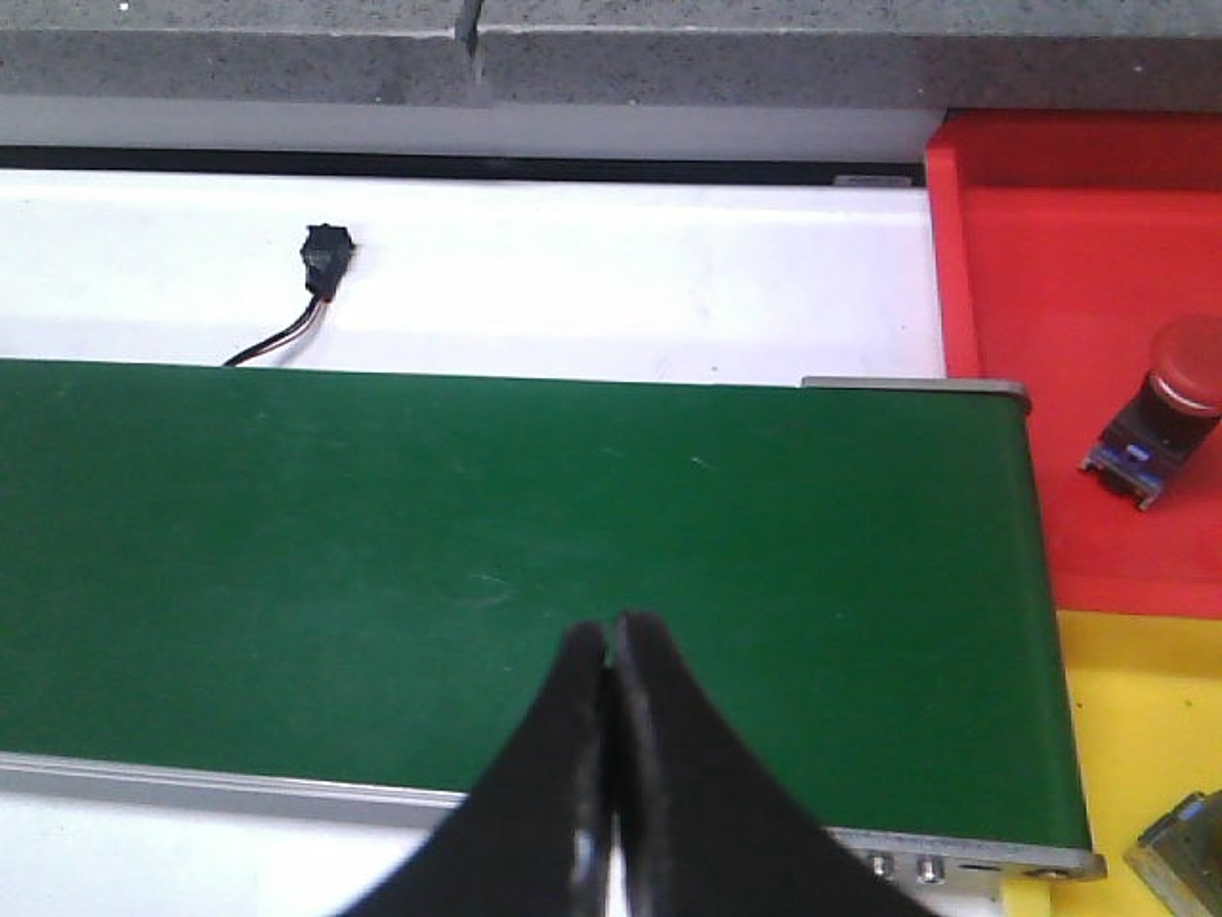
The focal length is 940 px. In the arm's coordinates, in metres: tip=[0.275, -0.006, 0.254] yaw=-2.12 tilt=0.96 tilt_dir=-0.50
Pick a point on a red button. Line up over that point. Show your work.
Red button: pixel (1186, 354)
Spot straight below the gripper: (671, 911)
Error right in the picture ≈ 0.184 m
Error up in the picture ≈ 0.165 m
Picture right, in the arm's axes = (cos(yaw), sin(yaw)) = (cos(-2.12), sin(-2.12)) = (-0.522, -0.853)
Picture up, in the arm's axes = (-sin(yaw), cos(yaw)) = (0.853, -0.522)
Move = error right × picture right + error up × picture up = 0.184 × (-0.522, -0.853) + 0.165 × (0.853, -0.522) = (0.045, -0.243) m
Goal = tip + move = (0.275, -0.006) + (0.045, -0.243) = (0.320, -0.249) m
Length of the move = √(0.045² + (-0.243)²) = 0.247 m
Already lined up (within 0.02 m)? 0.247 ≥ 0.02, so no
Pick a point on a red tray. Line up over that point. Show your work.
Red tray: pixel (1075, 220)
Spot straight below the gripper: (671, 911)
Error right in the picture ≈ 0.207 m
Error up in the picture ≈ 0.302 m
Picture right, in the arm's axes = (cos(yaw), sin(yaw)) = (cos(-2.12), sin(-2.12)) = (-0.522, -0.853)
Picture up, in the arm's axes = (-sin(yaw), cos(yaw)) = (0.853, -0.522)
Move = error right × picture right + error up × picture up = 0.207 × (-0.522, -0.853) + 0.302 × (0.853, -0.522) = (0.150, -0.334) m
Goal = tip + move = (0.275, -0.006) + (0.150, -0.334) = (0.425, -0.340) m
Length of the move = √(0.150² + (-0.334)²) = 0.366 m
Already lined up (within 0.02 m)? 0.366 ≥ 0.02, so no
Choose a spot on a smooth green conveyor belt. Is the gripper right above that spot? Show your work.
Smooth green conveyor belt: pixel (273, 572)
Spot straight below the gripper: (671, 911)
Error right in the picture ≈ -0.128 m
Error up in the picture ≈ 0.103 m
Picture right, in the arm's axes = (cos(yaw), sin(yaw)) = (cos(-2.12), sin(-2.12)) = (-0.522, -0.853)
Picture up, in the arm's axes = (-sin(yaw), cos(yaw)) = (0.853, -0.522)
Move = error right × picture right + error up × picture up = -0.128 × (-0.522, -0.853) + 0.103 × (0.853, -0.522) = (0.155, 0.055) m
Goal = tip + move = (0.275, -0.006) + (0.155, 0.055) = (0.430, 0.049) m
Length of the move = √(0.155² + 0.055²) = 0.164 m
Lined up (within 0.02 m)? 0.164 ≥ 0.02, so no
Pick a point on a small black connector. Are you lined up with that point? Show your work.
Small black connector: pixel (329, 247)
Spot straight below the gripper: (671, 911)
Error right in the picture ≈ -0.156 m
Error up in the picture ≈ 0.304 m
Picture right, in the arm's axes = (cos(yaw), sin(yaw)) = (cos(-2.12), sin(-2.12)) = (-0.522, -0.853)
Picture up, in the arm's axes = (-sin(yaw), cos(yaw)) = (0.853, -0.522)
Move = error right × picture right + error up × picture up = -0.156 × (-0.522, -0.853) + 0.304 × (0.853, -0.522) = (0.341, -0.026) m
Goal = tip + move = (0.275, -0.006) + (0.341, -0.026) = (0.616, -0.032) m
Length of the move = √(0.341² + (-0.026)²) = 0.342 m
Lined up (within 0.02 m)? 0.342 ≥ 0.02, so no
